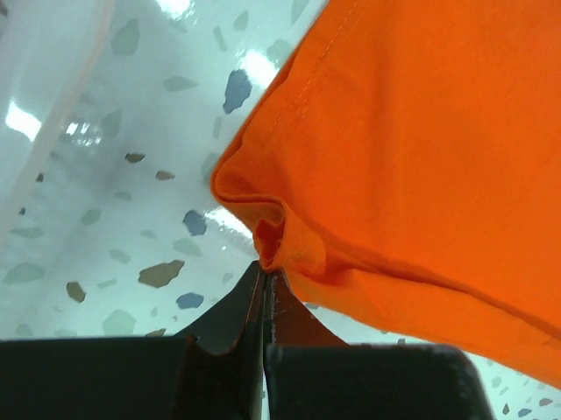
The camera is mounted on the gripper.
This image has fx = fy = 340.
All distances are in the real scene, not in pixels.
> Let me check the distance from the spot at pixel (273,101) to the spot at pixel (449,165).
11.9 cm
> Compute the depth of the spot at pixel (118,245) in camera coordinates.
18.2 cm
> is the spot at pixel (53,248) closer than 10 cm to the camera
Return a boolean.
False
